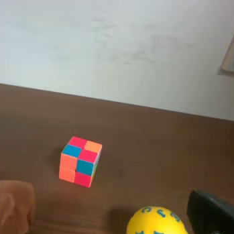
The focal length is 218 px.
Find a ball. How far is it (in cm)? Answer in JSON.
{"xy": [159, 227], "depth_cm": 21.3}
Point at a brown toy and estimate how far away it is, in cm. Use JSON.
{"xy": [11, 204], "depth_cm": 21.6}
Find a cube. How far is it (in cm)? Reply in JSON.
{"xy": [80, 160], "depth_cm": 30.5}
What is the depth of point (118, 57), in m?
0.562
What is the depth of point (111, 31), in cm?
53.2
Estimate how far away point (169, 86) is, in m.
0.586
